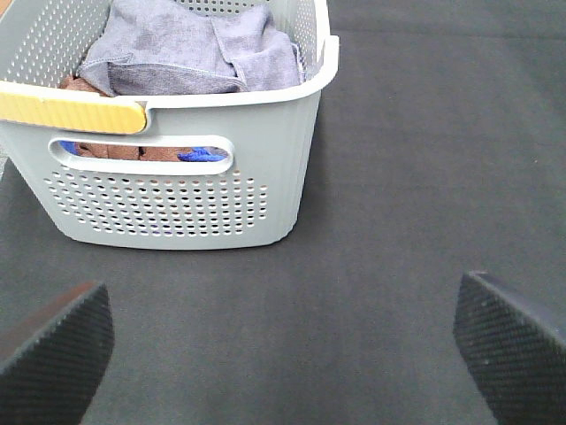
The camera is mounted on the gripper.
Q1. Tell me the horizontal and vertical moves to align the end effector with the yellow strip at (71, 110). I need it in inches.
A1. left by 4.8 inches / up by 1.0 inches

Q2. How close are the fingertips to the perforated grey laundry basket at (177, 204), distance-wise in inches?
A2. approximately 9.5 inches

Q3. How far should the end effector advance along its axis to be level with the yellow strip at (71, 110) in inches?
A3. approximately 6.3 inches

